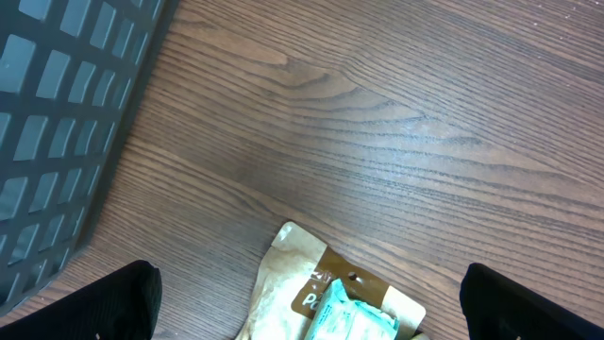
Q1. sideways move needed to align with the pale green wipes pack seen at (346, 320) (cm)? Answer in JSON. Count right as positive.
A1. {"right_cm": 3.6}

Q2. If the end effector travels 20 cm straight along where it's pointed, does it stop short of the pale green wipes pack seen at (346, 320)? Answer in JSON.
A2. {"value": false}

